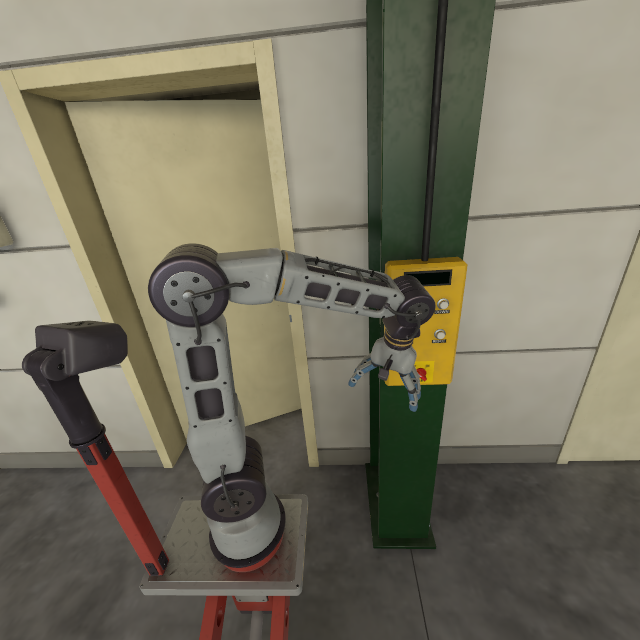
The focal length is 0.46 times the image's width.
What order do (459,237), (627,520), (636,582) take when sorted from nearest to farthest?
(459,237), (636,582), (627,520)

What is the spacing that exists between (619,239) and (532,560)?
1465 millimetres

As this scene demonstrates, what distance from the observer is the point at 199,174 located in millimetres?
1588

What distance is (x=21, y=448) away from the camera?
80.06 inches

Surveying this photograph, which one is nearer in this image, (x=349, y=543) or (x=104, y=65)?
(x=104, y=65)

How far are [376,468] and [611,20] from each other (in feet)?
7.061

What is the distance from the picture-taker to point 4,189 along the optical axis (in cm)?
131.9

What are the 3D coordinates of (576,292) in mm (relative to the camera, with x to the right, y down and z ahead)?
(1153, -124, 1392)

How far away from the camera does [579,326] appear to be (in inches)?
57.61

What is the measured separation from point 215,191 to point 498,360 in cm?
170.8

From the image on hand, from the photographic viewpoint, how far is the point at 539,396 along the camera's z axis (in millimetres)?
1650

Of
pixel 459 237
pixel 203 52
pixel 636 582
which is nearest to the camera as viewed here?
pixel 459 237

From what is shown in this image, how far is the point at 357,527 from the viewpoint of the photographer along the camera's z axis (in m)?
1.605

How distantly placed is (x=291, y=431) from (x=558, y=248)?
188.7cm

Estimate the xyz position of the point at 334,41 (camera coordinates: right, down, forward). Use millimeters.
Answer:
(49, -946, 1052)

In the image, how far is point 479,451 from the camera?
1.845m

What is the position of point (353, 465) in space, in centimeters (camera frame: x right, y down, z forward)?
(21.0, 91.2, 194.1)

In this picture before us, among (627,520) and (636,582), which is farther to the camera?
(627,520)

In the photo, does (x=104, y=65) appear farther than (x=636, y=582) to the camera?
No

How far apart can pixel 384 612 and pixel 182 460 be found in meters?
1.453

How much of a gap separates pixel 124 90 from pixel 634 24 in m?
1.825

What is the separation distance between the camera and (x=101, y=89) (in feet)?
4.001

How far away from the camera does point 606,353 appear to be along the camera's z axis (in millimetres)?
1505
